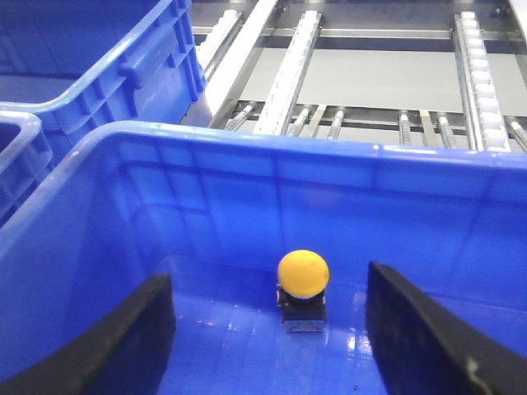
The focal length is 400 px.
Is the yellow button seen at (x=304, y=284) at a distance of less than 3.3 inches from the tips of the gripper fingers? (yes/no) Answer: No
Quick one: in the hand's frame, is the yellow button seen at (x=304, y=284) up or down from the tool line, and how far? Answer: 3.7 inches down
